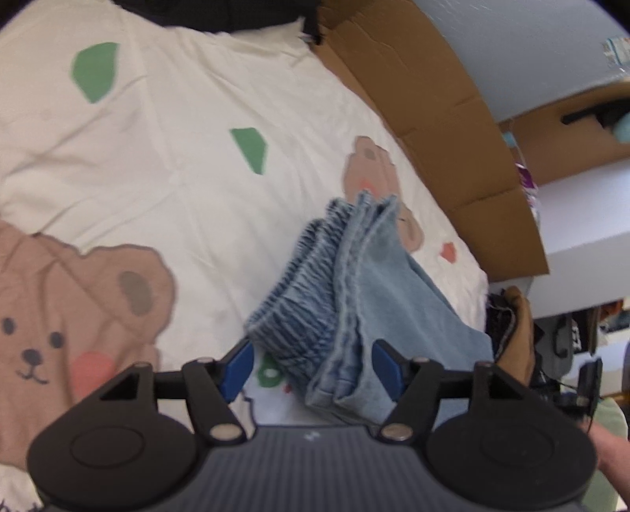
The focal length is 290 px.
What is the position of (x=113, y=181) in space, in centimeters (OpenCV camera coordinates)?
(-15.0, -7.1, 17.2)

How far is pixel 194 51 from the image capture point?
227mm

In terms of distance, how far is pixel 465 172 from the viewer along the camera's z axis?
21.34 inches

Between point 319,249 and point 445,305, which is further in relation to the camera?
point 445,305

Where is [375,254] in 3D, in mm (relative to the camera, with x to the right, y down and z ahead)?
(59, -21, 274)

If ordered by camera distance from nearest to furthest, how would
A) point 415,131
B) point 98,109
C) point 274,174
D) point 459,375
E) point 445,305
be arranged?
point 459,375
point 98,109
point 274,174
point 445,305
point 415,131

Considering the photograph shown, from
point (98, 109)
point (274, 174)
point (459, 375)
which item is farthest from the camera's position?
point (274, 174)

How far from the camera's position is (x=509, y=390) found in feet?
0.232

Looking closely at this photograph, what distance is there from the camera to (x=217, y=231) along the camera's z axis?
23.0 centimetres

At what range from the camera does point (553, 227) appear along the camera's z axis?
578mm

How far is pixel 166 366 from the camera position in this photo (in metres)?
0.178

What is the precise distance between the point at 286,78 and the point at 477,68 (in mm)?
460

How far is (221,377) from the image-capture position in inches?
3.98

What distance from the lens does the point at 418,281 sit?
367 mm

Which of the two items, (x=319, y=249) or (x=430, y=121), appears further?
(x=430, y=121)

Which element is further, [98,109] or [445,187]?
[445,187]

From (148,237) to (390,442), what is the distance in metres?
0.203

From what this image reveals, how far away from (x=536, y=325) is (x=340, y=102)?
0.987 metres

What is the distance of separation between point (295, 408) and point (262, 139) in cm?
26.7

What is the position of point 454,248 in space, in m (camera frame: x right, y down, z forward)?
(0.307, -0.061, 0.579)

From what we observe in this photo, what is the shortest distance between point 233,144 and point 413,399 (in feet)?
0.872

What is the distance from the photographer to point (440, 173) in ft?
1.887

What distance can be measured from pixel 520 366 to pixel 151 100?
2.561 ft
